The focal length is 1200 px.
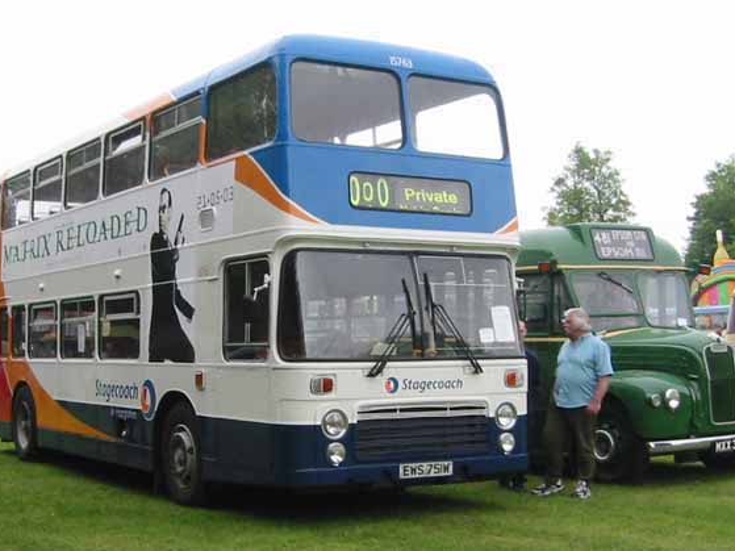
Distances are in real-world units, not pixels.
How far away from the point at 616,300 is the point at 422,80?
15.5 feet

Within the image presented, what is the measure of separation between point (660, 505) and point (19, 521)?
5977mm

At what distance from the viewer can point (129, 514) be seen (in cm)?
1128

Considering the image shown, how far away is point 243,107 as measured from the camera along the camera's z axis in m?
11.0

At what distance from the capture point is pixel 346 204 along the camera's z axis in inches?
412

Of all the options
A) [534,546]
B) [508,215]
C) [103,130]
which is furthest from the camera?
[103,130]

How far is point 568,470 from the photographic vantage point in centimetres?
1403

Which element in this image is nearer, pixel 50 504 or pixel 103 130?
pixel 50 504

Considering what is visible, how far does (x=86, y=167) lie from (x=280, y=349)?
5.83 meters

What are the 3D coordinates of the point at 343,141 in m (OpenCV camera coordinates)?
(-0.21, -1.17, 10.50)

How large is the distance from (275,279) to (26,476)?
6.12 metres

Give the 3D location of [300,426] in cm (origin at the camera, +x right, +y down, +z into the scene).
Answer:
(-56, 126, 998)

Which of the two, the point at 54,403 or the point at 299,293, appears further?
the point at 54,403

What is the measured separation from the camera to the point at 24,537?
1002cm

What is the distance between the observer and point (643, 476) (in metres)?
13.5

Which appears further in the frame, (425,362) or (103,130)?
(103,130)

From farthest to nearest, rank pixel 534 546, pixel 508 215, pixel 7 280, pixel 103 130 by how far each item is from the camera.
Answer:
pixel 7 280, pixel 103 130, pixel 508 215, pixel 534 546

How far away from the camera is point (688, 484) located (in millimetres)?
13073

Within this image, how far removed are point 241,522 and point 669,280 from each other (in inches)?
276

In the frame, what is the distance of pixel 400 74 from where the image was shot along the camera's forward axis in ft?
36.3

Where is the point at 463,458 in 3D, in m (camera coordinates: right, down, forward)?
(0.86, 1.63, 10.69)

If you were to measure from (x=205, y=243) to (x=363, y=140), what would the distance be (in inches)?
75.2

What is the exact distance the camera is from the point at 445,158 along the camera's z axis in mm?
11088
